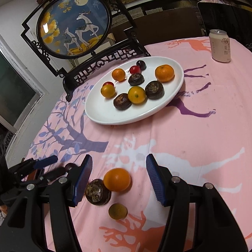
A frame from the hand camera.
<question>Compute the norm of the vector from the white plate @ <102, 116> to the black framed deer screen @ <73, 29>. Reply in plain English.</question>
<answer>roughly 37.4 cm</answer>
<question>Along the viewing direction, how far away is the spot at <70, 37>? Reply in plain English.</question>
<answer>32.7 cm or so.</answer>
<question>From this vantage point, how far off is the black framed deer screen @ <73, 29>? Reply in plain English.</question>
<answer>About 30.6 cm.</answer>
<question>Tell me the distance between the small olive fruit @ <118, 211> and the dark brown fruit @ <97, 192>. Reply in plain English.</question>
<answer>4.4 cm or so.</answer>
<question>Estimate how far from the lens the dark brown fruit @ <97, 192> is. Reply in plain English.</question>
<answer>Roughly 15.4 cm from the viewpoint.</answer>
